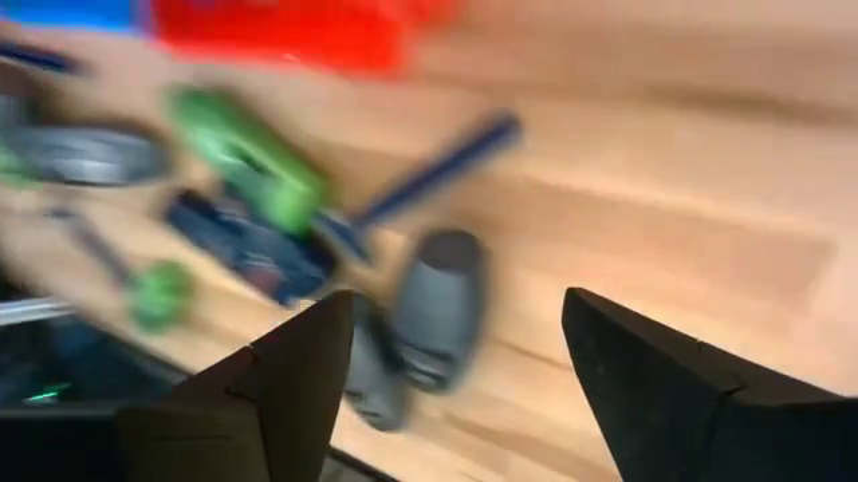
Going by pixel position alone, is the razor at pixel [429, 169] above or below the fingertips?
Above
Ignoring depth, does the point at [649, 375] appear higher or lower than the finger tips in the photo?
Lower
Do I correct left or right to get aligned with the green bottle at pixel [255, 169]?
left
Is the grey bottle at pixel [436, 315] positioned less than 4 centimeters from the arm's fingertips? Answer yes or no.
No
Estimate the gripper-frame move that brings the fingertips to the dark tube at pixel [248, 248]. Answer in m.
left by 0.116, then down by 0.040, then forward by 0.144
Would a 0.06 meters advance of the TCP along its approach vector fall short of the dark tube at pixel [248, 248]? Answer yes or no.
Yes
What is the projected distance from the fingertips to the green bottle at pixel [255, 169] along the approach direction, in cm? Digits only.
11.5
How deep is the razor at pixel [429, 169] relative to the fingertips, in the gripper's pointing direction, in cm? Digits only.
8.9
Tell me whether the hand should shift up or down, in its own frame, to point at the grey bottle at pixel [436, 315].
down
